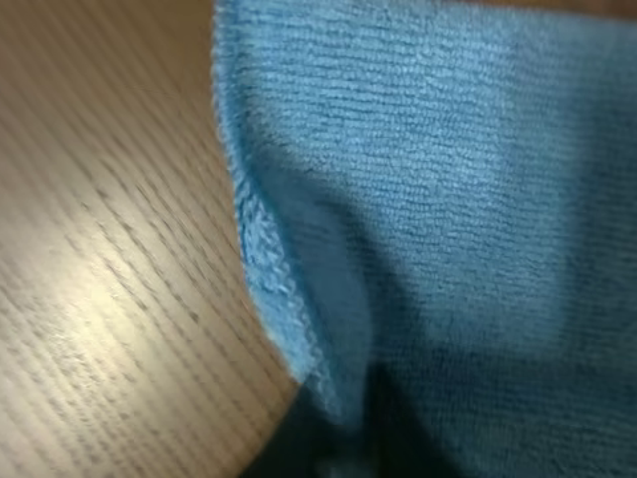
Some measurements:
what is distance of the surface at column 478, row 97 to the camera
Give it in metres. Return JSON.

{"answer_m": 0.101}

Can you tell how far the surface at column 373, row 137 is from the camera (metres)? Return JSON.

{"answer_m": 0.104}

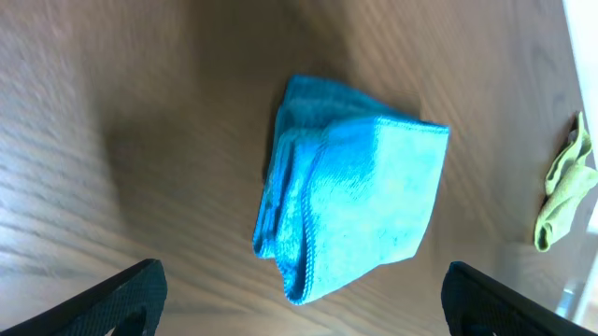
what is distance of the surface at column 534, row 71 to the camera
Give it in metres. Return JSON.

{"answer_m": 0.428}

Can you tell how far the surface at column 455, row 313 is from the camera (metres)? Return JSON.

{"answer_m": 0.087}

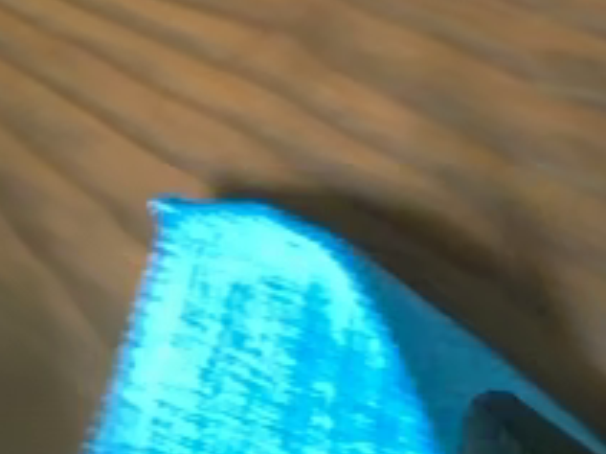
what is distance of the surface at column 216, row 303 to the camera
Give it in metres. Return JSON.

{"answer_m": 0.152}

Can you tell how far the surface at column 268, row 418 is from the camera (metres)? Return JSON.

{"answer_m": 0.144}

